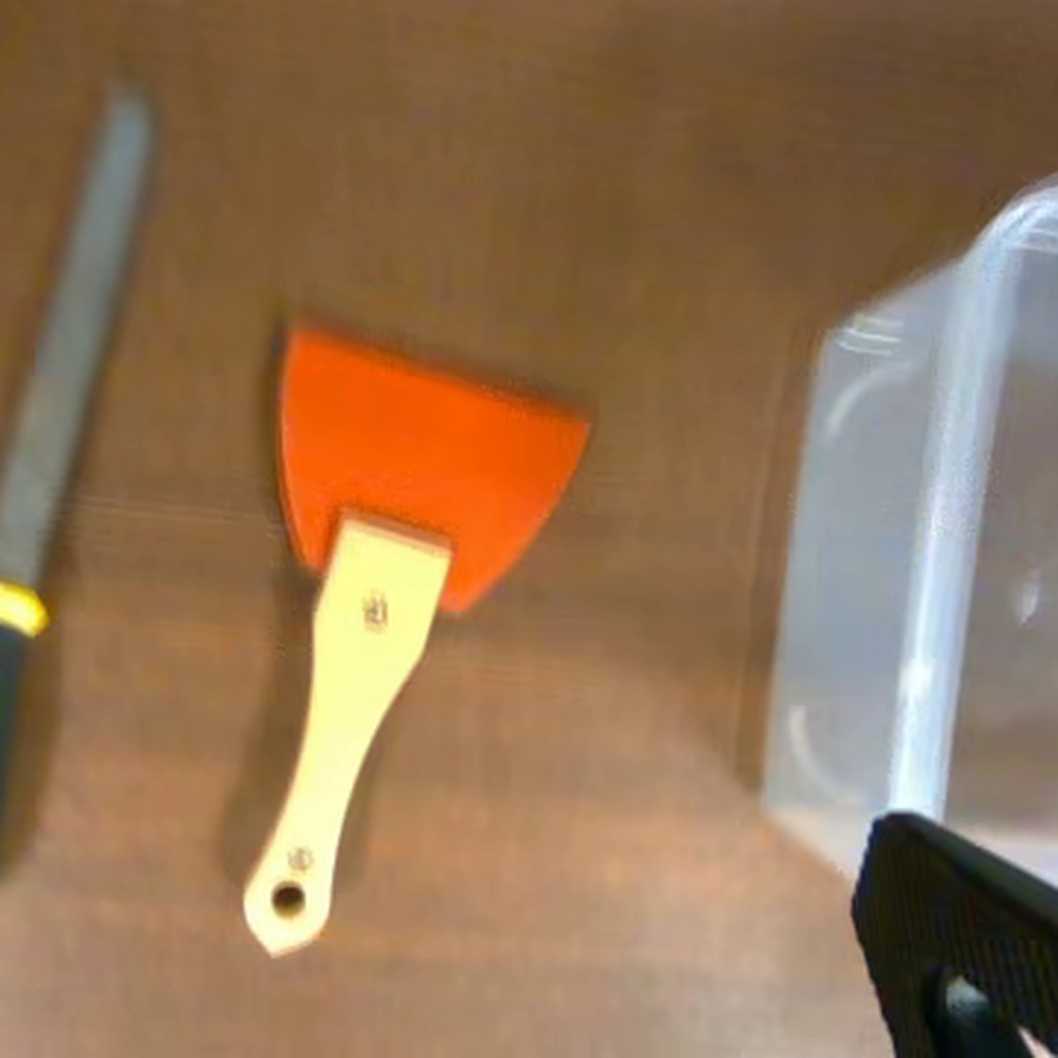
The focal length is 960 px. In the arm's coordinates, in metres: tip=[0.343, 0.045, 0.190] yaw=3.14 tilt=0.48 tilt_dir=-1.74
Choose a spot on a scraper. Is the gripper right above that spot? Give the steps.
Scraper: at (427, 456)
Going straight down, the gripper lands at: (359, 655)
Offset right in the picture ≈ 0.021 m
Offset up in the picture ≈ 0.059 m
Picture right, in the arm's axes = (cos(yaw), sin(yaw)) = (cos(3.14), sin(3.14)) = (-1.000, 0.002)
Picture up, in the arm's axes = (-sin(yaw), cos(yaw)) = (-0.002, -1.000)
Move = offset right × picture right + offset up × picture up = 0.021 × (-1.000, 0.002) + 0.059 × (-0.002, -1.000) = (-0.021, -0.059) m
Goal = tip + move = (0.343, 0.045) + (-0.021, -0.059) = (0.322, -0.014) m
Length of the move = √((-0.021)² + (-0.059)²) = 0.063 m
Lined up (within 0.02 m)? 0.063 ≥ 0.02, so no
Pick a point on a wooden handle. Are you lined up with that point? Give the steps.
Wooden handle: at (389, 568)
Going straight down, the gripper lands at: (359, 655)
Offset right in the picture ≈ 0.009 m
Offset up in the picture ≈ 0.026 m
Picture right, in the arm's axes = (cos(yaw), sin(yaw)) = (cos(3.14), sin(3.14)) = (-1.000, 0.002)
Picture up, in the arm's axes = (-sin(yaw), cos(yaw)) = (-0.002, -1.000)
Move = offset right × picture right + offset up × picture up = 0.009 × (-1.000, 0.002) + 0.026 × (-0.002, -1.000) = (-0.009, -0.026) m
Goal = tip + move = (0.343, 0.045) + (-0.009, -0.026) = (0.334, 0.019) m
Length of the move = √((-0.009)² + (-0.026)²) = 0.028 m
Lined up (within 0.02 m)? 0.028 ≥ 0.02, so no
